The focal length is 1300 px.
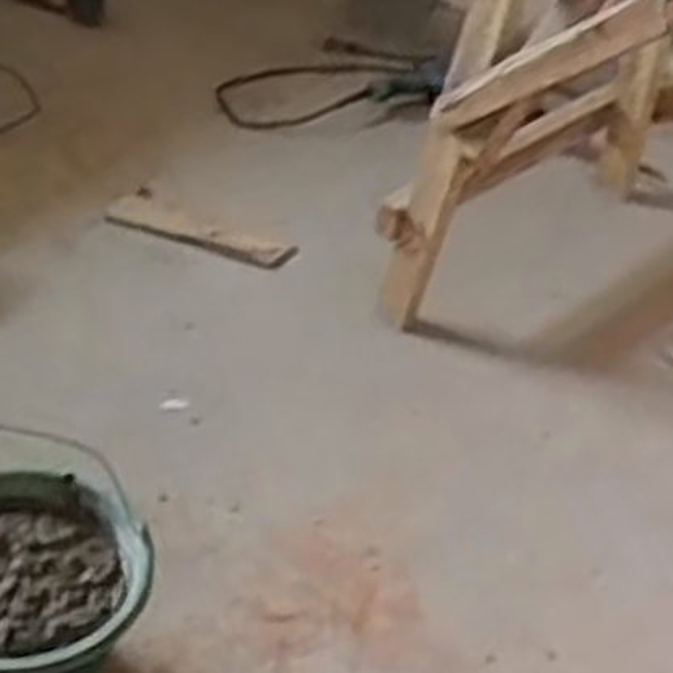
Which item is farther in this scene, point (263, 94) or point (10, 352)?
point (263, 94)

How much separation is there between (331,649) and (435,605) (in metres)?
0.142

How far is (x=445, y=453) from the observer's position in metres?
1.668

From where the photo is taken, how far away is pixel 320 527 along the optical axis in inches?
60.79

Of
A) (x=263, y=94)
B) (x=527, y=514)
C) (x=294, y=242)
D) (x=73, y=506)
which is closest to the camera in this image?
(x=73, y=506)

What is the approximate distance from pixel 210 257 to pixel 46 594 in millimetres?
811

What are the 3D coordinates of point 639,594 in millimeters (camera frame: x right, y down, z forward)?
(343, 294, 1505)

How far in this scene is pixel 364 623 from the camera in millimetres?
1433

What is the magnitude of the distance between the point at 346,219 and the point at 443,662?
80.1 cm

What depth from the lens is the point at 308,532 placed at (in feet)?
5.031

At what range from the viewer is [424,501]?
160.0cm

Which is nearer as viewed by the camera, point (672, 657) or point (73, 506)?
point (73, 506)

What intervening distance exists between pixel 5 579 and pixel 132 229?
2.763 ft

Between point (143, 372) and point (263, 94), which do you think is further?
point (263, 94)

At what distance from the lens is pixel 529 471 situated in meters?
1.662

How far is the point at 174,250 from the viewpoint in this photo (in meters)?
1.925

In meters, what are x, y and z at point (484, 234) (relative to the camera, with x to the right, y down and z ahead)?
(0.236, -0.164, 2.142)

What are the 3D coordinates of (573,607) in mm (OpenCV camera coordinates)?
(266, 307, 1489)

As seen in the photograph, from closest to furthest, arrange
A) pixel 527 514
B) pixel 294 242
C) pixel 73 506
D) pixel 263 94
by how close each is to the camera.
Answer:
pixel 73 506, pixel 527 514, pixel 294 242, pixel 263 94

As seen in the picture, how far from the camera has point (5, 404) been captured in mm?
1642

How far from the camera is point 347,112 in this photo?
234.3 centimetres

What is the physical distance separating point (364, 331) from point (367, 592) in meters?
0.472

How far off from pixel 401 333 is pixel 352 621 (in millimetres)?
547
